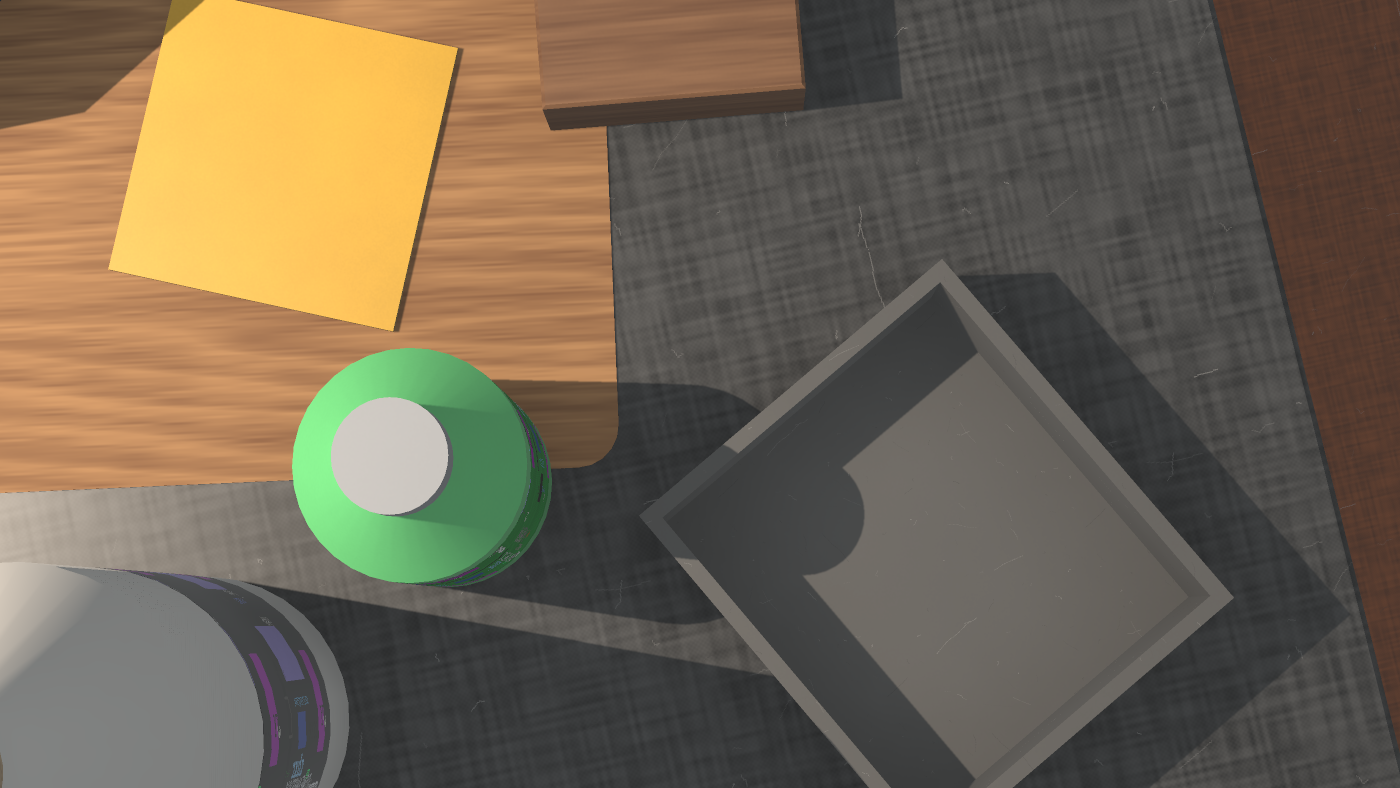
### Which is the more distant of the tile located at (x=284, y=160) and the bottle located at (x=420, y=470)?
The tile.

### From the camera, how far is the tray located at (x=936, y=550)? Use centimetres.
86.7 cm.

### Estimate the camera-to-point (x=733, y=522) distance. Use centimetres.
86.9 cm.

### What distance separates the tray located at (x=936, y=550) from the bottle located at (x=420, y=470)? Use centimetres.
20.0 cm.

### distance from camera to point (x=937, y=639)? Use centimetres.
86.5 cm.

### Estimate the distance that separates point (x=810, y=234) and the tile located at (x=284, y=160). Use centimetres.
16.3 cm.

